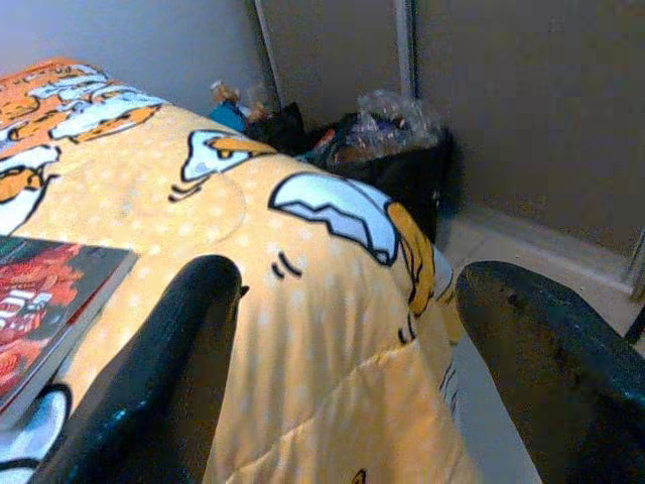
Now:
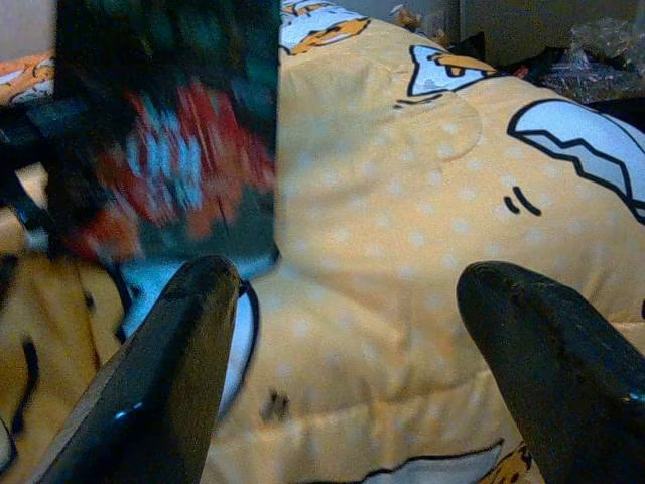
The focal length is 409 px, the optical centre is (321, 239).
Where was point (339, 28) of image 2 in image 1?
[128, 116]
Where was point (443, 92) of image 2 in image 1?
[213, 175]
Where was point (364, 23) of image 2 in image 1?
[152, 110]
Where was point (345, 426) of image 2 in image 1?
out of view
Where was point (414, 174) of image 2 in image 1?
[182, 259]
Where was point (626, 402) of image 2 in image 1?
on the gripper
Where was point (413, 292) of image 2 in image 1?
hidden
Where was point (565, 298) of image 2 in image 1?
on the gripper
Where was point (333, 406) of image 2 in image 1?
out of view
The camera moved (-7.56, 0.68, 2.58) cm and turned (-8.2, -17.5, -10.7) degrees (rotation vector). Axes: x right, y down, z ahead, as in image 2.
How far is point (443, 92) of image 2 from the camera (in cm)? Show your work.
In image 1: (213, 175)
Lens distortion: small
With the camera's turn undone = (213, 175) rotated by (8.2, 17.5, 10.7) degrees = (358, 108)
Shift in x = 358 − 443 = -85 px
Pixels from centre = 358 − 321 = 37 px
Depth = (focal length × move right − pixels from centre × move ahead) ÷ shift = (409 × (-7.56) − 37 × 2.58) ÷ (-85) = (-3092.04 − 95.46) ÷ (-85) = -3187.5 ÷ (-85) = 37.5 cm
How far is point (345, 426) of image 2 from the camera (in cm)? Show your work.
In image 1: out of view, so can't triangulate
Estimated depth ≈ 25.6 cm
